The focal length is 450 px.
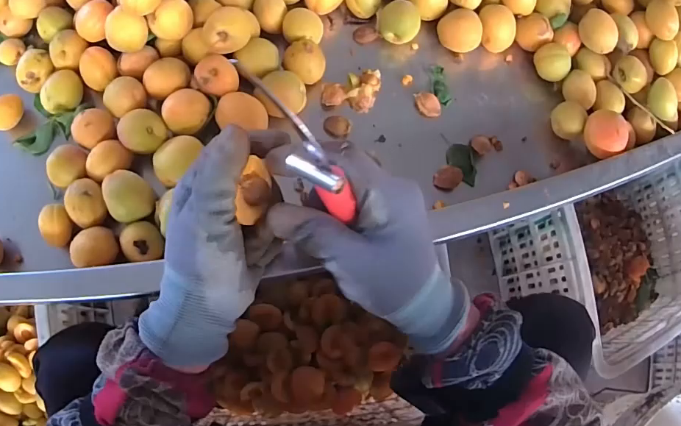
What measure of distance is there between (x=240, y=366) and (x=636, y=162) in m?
0.592

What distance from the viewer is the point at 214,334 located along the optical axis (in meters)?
0.269

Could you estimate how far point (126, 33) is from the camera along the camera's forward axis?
1.172 feet

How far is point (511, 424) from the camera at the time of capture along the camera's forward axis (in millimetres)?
275

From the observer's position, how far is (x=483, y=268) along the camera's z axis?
2.756 feet

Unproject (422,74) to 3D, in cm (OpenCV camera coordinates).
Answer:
(9.0, -14.0, 45.6)

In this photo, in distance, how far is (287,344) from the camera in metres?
0.662

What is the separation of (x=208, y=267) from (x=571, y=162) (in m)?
0.402

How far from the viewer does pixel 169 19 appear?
36.8 centimetres

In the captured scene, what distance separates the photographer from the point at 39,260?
0.374m

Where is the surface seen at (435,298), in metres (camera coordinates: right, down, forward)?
(0.059, 0.052, 0.268)

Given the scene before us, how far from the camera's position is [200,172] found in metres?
0.253

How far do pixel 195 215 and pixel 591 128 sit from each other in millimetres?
399

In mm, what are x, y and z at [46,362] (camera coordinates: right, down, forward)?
(-235, 140, 311)

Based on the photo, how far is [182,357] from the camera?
0.857 feet
